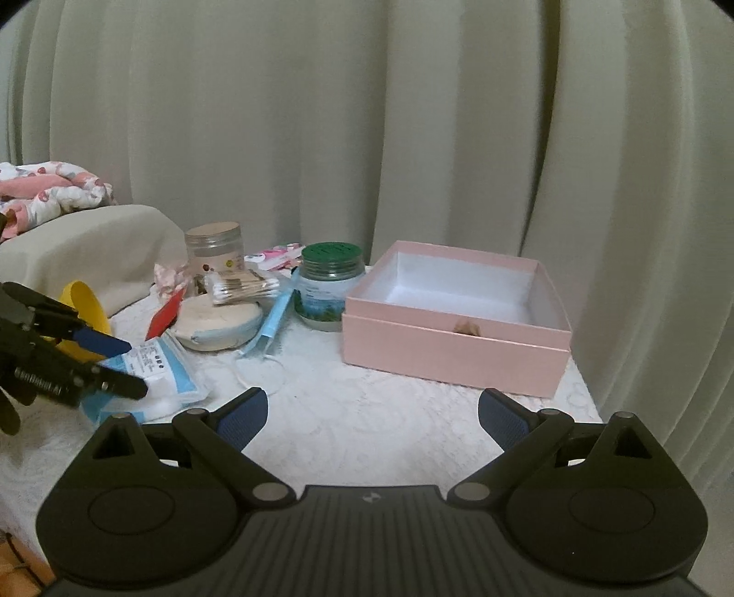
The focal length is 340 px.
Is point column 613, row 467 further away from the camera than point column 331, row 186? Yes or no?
no
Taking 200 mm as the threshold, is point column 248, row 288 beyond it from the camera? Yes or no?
yes
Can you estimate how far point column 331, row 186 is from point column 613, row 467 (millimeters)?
approximately 535 mm
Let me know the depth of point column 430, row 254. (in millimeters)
approximately 452 mm
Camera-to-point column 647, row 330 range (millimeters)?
approximately 422 mm
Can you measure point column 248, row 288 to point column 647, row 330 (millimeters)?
approximately 574 mm
